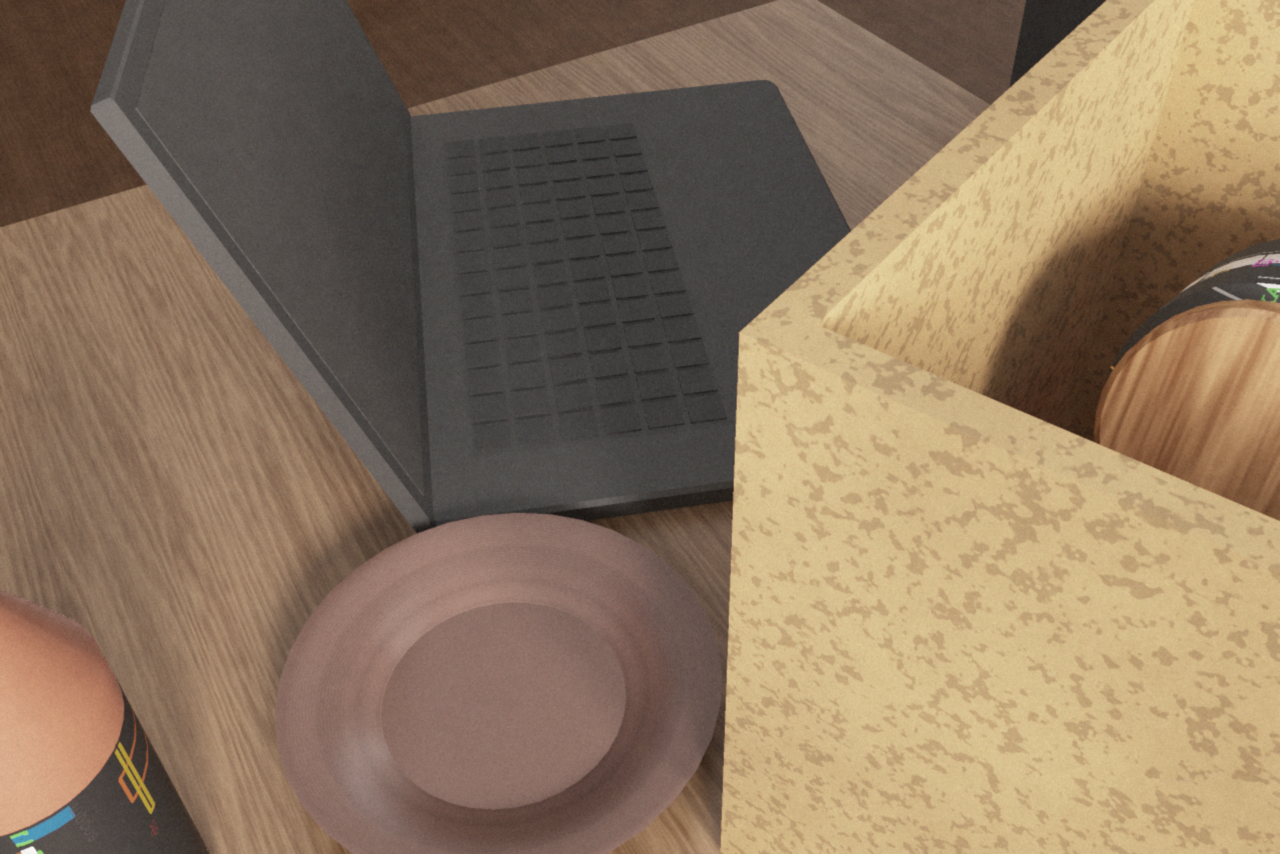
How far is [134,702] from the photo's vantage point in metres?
0.458

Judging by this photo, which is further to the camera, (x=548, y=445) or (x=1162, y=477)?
(x=548, y=445)

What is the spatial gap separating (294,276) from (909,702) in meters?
0.274

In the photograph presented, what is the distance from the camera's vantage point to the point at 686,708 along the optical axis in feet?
1.419

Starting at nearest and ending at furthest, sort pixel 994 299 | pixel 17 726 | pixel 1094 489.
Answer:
pixel 1094 489 < pixel 17 726 < pixel 994 299

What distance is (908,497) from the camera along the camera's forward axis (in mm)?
255

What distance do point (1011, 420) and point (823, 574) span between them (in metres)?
0.068

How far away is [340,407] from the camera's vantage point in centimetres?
45.3

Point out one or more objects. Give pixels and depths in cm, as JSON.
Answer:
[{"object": "laptop", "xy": [476, 254], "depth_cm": 63.9}]

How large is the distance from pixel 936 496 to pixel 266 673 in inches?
12.04

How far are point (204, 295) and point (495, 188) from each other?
0.544 ft

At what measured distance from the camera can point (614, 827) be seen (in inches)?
15.67

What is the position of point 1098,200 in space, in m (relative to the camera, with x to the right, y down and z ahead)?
(0.153, -0.076, 0.412)

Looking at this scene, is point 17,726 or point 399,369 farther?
point 399,369

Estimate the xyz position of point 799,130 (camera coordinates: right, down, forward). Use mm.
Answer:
(94, -175, 727)

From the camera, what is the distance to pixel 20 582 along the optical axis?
50.2 centimetres

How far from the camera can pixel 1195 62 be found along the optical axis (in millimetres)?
416

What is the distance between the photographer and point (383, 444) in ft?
1.572
